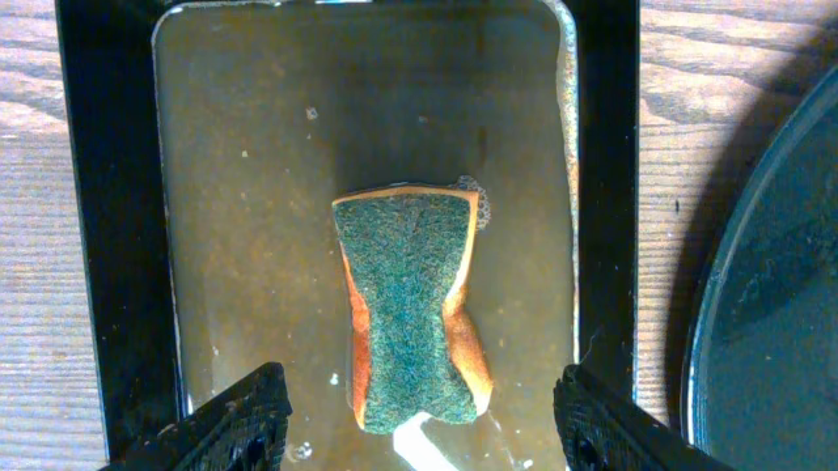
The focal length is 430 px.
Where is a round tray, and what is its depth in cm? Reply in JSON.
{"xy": [773, 288], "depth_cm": 18.3}
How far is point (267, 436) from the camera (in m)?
0.09
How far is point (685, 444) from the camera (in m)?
0.06
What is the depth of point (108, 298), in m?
0.14
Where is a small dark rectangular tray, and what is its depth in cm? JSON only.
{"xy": [105, 262], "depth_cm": 14.4}
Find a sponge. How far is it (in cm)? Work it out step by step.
Pixel: (409, 308)
Endpoints: (405, 185), (429, 415)
Apparent size = √((429 - 405)² + (415 - 185)²) = 231 px
Physical size ≈ 8.4 cm
Distance = focal length · physical size / apparent size = 430 · 8.4 / 231 = 15.6 cm
